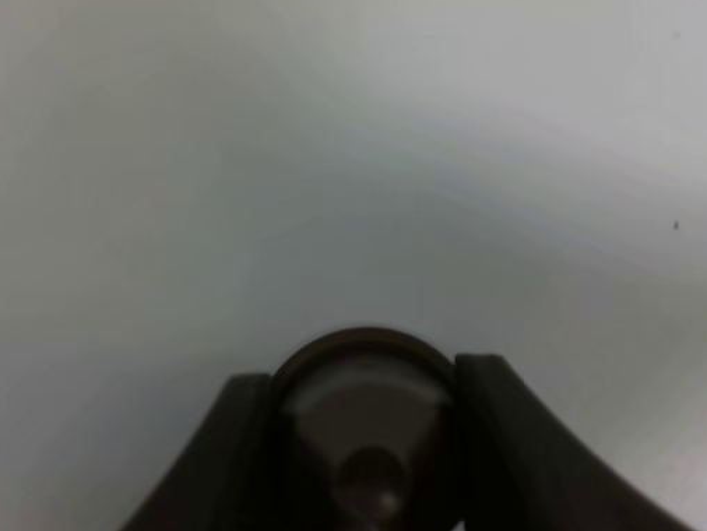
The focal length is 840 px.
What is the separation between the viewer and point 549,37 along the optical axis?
0.441 feet

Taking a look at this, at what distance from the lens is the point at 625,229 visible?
0.133 m

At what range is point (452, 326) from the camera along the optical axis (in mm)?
132

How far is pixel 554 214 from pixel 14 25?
0.090m

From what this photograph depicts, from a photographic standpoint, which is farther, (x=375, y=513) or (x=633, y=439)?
(x=633, y=439)

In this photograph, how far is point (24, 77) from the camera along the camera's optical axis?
13.3 cm

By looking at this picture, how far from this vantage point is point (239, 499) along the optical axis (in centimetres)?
9.4

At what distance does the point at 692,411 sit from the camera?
0.132 metres

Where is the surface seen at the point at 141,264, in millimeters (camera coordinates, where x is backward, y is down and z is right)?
(-132, 0, -33)

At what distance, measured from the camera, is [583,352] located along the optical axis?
13.2 cm

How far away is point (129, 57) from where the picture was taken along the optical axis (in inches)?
5.24

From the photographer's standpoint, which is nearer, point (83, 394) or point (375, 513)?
point (375, 513)

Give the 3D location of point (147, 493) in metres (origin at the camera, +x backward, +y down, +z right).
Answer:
(-0.130, 0.035, -0.032)

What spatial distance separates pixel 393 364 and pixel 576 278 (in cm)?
3.4

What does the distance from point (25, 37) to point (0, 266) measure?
0.036 metres

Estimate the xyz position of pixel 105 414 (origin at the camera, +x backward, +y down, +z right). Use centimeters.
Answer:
(-13.0, 2.3, -3.8)

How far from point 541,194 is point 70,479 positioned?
0.280ft

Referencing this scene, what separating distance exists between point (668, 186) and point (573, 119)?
0.059ft

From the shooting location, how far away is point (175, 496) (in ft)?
0.295

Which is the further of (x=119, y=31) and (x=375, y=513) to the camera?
(x=119, y=31)

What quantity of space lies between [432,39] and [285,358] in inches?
2.19
